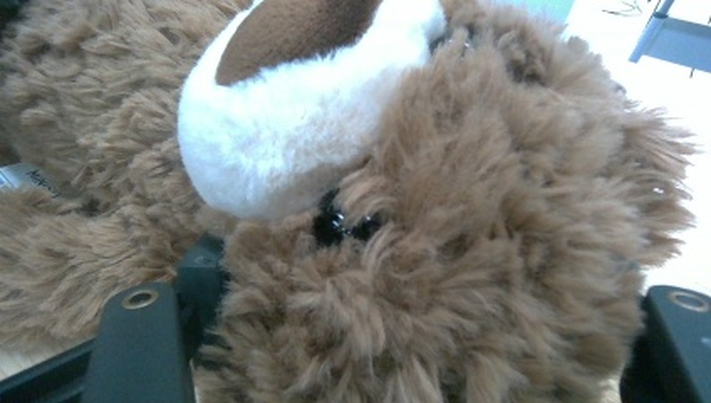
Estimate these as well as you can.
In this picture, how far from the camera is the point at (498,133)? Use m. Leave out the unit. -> 0.072
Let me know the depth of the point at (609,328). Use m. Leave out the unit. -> 0.066
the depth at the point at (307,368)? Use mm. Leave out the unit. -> 64
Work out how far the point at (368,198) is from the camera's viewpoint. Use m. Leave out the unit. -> 0.072
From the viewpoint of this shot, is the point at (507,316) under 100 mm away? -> Yes.
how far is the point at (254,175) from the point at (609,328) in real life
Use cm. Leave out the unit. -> 7.4
